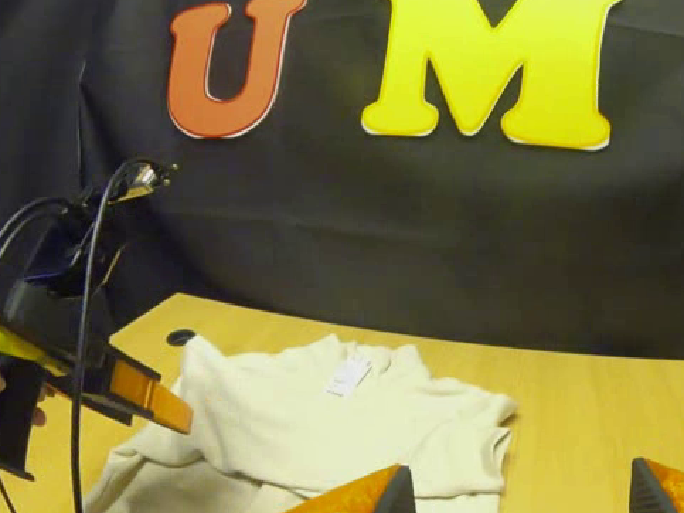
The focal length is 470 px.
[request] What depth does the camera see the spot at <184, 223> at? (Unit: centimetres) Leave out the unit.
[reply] 90.7
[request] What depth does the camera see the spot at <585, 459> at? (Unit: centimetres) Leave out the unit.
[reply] 40.8
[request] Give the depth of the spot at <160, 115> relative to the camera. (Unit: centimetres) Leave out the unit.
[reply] 85.0
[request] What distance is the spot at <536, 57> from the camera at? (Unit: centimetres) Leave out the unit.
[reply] 53.5
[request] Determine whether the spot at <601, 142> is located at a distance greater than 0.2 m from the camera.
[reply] yep
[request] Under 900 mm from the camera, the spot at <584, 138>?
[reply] yep
